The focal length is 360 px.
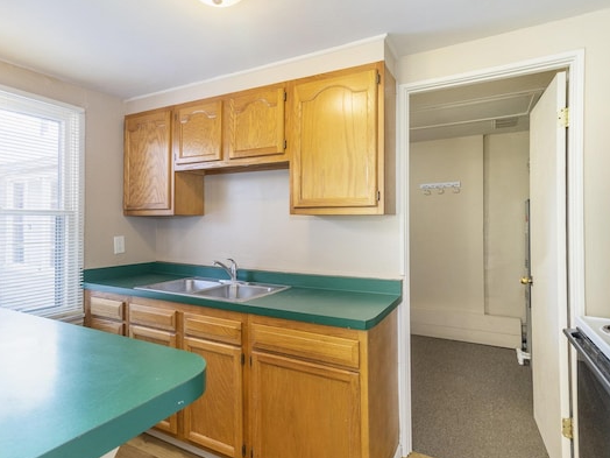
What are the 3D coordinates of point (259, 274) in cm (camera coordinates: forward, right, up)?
(248, -33, -32)

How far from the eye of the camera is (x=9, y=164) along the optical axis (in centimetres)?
211

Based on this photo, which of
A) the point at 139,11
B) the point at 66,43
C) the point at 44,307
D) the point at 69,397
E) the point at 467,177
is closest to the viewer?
the point at 69,397

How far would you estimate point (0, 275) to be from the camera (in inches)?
81.7

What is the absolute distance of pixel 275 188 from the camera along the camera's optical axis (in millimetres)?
2468

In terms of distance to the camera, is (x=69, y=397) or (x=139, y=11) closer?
(x=69, y=397)

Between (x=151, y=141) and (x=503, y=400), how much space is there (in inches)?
128

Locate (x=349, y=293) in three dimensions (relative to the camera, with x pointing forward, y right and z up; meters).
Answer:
(2.14, 0.26, -0.38)

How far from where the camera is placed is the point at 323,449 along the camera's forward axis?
5.43 feet

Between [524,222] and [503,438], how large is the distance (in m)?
2.38

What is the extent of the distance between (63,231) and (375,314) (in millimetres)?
2176

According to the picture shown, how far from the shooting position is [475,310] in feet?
13.5

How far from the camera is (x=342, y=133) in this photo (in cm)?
192

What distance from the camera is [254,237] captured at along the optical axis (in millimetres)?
2554

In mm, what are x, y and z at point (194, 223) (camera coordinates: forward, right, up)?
(2800, -884, 46)

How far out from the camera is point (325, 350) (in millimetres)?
1632

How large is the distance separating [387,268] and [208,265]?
53.5 inches

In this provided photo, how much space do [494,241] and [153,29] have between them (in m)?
3.86

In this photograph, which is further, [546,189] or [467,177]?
[467,177]

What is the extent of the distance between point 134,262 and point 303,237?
1.46 m

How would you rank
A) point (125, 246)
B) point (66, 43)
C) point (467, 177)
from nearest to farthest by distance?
point (66, 43) < point (125, 246) < point (467, 177)

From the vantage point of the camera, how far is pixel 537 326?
2.28 meters

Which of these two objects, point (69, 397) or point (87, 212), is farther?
point (87, 212)
